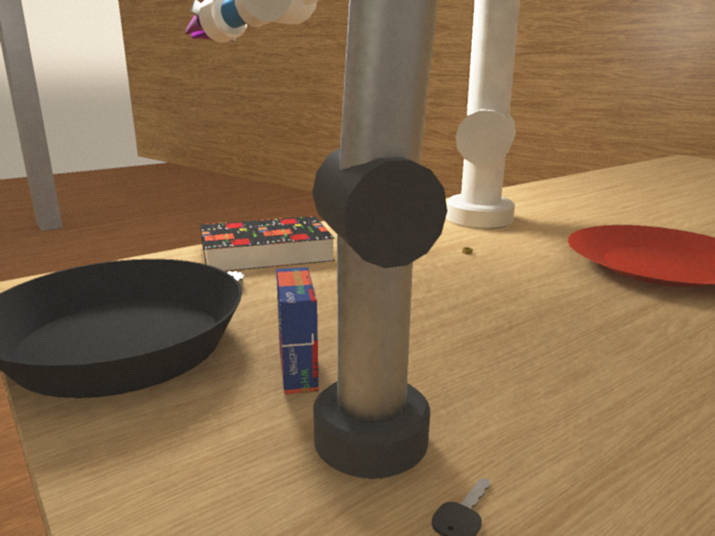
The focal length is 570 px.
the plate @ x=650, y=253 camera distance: 81.5 cm
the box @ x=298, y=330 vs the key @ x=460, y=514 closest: the key
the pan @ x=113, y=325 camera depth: 58.5 cm
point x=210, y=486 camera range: 37.6 cm
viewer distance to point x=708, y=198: 114.7 cm
